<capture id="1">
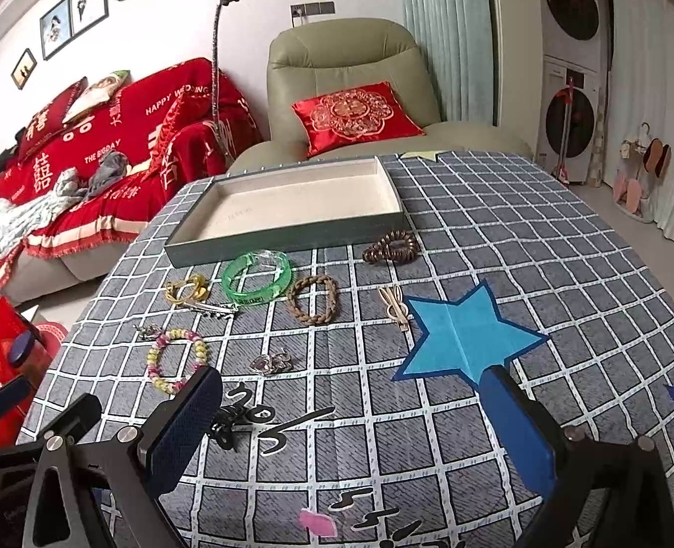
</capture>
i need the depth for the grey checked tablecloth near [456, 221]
around 35.6 cm
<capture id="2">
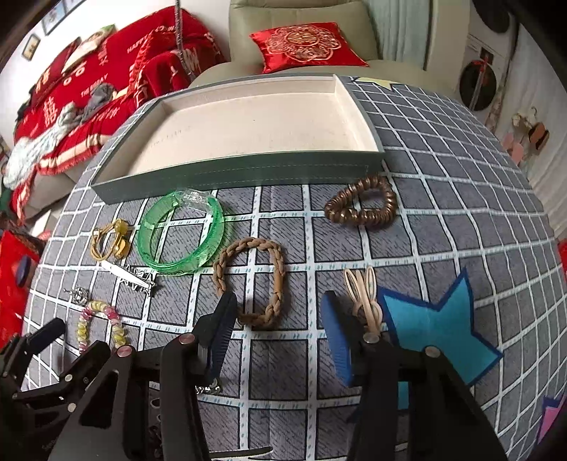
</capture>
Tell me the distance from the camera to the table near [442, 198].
around 15.7 cm
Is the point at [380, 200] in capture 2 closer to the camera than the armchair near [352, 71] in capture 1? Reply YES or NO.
YES
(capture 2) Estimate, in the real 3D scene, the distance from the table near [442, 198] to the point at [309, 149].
around 13.7 cm
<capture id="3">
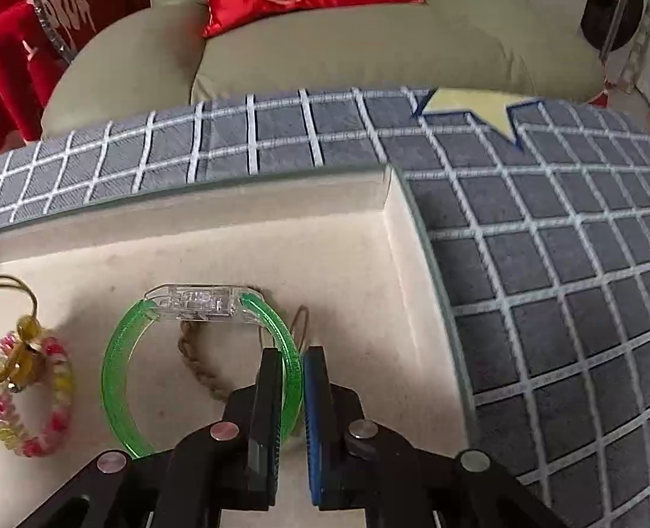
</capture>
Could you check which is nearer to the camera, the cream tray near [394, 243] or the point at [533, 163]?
the cream tray near [394, 243]
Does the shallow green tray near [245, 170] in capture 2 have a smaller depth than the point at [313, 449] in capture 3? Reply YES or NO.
NO
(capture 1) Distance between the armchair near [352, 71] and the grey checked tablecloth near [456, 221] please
around 117.4 cm
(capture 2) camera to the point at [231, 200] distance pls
around 17.4 cm
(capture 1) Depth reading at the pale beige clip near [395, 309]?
around 25.4 cm
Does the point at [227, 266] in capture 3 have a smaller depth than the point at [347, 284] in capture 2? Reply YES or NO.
NO
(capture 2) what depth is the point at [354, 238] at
around 14.5 cm
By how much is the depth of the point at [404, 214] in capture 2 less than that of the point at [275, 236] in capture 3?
3.0 cm
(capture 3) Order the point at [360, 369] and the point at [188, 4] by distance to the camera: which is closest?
the point at [360, 369]
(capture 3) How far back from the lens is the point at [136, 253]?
around 17.7 cm
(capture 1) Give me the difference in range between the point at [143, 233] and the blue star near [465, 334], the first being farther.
around 21.6 cm
